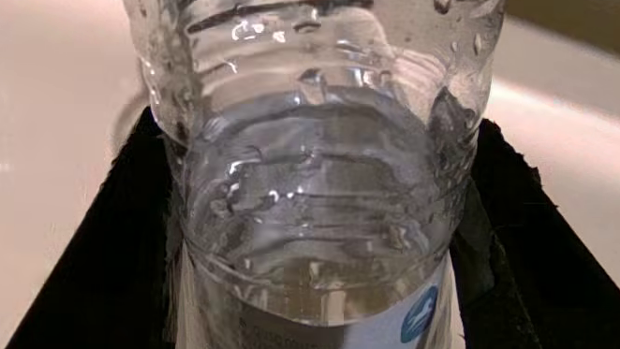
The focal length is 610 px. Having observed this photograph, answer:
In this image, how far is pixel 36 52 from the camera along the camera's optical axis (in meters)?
0.267

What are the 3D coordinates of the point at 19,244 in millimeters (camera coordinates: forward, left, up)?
(255, 129, -31)

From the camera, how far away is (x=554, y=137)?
33.4 centimetres

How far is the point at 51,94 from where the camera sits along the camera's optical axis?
0.876 feet

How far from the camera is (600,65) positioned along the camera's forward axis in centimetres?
34.8

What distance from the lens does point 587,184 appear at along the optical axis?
0.336 m

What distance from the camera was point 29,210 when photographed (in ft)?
0.847

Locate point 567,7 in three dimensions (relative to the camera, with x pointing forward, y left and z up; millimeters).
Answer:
(347, -145, 95)

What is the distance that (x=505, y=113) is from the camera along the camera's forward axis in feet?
1.077

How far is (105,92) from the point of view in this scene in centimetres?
27.4

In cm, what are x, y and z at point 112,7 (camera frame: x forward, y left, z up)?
(28.0, 9.6, 8.1)

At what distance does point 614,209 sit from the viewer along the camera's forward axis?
1.109ft
